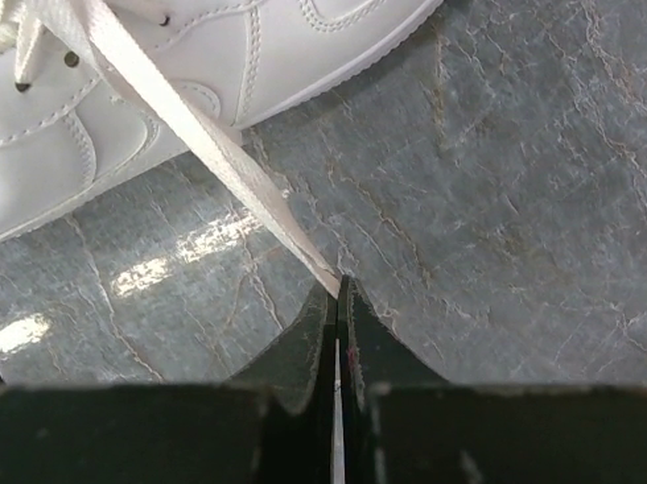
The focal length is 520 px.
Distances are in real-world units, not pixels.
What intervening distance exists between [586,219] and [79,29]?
215 millimetres

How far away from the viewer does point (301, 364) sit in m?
0.087

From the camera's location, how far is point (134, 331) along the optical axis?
252 millimetres

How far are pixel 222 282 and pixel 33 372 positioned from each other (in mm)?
106

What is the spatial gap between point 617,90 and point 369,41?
0.383 ft

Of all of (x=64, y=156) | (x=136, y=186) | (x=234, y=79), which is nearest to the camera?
(x=64, y=156)

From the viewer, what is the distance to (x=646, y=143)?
22.0 cm

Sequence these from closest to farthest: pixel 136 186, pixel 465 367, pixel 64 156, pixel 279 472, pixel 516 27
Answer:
1. pixel 279 472
2. pixel 64 156
3. pixel 516 27
4. pixel 136 186
5. pixel 465 367

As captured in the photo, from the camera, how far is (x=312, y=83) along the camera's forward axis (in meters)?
0.186

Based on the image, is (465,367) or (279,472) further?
(465,367)

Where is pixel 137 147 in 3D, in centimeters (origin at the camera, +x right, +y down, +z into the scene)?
(-5.7, -2.9, 16.0)

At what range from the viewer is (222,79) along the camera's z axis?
6.30 inches

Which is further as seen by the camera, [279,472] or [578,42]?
[578,42]

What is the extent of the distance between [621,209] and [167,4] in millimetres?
207

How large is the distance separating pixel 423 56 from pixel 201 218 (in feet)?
0.395

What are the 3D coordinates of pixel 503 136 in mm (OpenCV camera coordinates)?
(79, -46, 221)

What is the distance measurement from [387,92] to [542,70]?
0.067m

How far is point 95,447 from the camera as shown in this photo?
0.108 feet

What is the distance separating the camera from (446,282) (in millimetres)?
242

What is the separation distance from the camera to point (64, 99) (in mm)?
130

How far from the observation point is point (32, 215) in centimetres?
15.8

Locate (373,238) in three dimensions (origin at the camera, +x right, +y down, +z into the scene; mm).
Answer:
(23, -2, 236)

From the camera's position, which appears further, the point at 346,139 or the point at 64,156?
the point at 346,139
